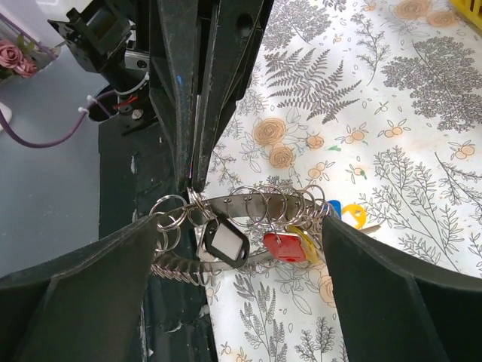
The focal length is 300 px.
- For the yellow key at pixel (357, 210) to be kept by the crop, which half of the frame should be trimmed off, left or right?
(a) right
(b) left
- b
- To slip past the yellow key at pixel (357, 210) without contact, should the gripper travel along the left or right part of the frame?
(a) left
(b) right
- a
